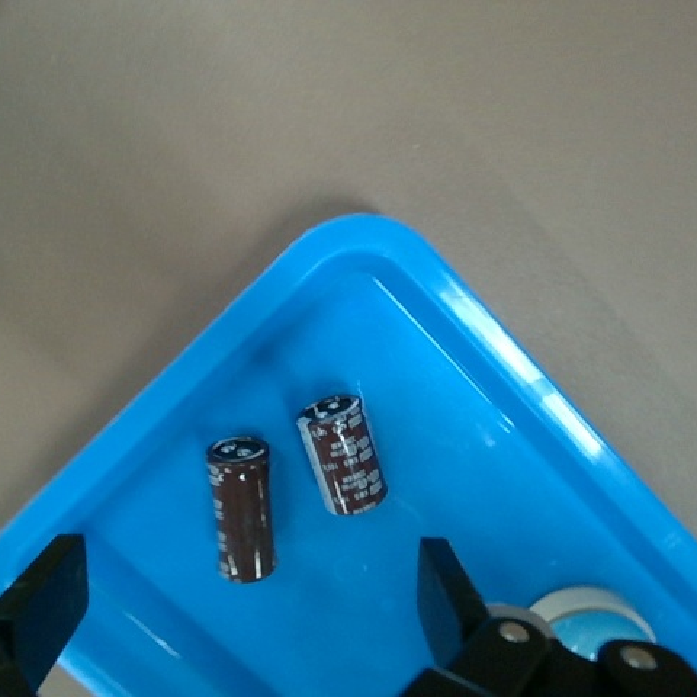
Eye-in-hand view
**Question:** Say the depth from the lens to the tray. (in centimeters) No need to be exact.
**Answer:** 26 cm.

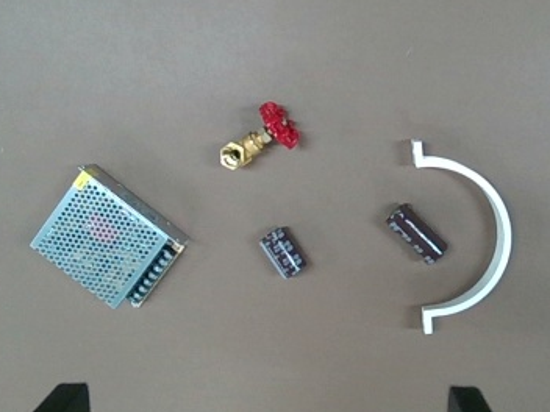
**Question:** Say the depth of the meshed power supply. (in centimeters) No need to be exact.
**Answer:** 61 cm.

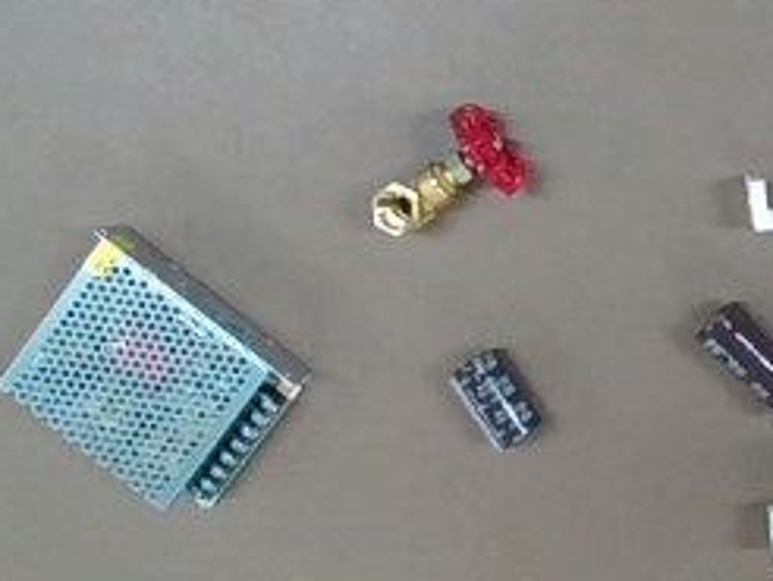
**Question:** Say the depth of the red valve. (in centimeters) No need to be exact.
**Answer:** 60 cm.

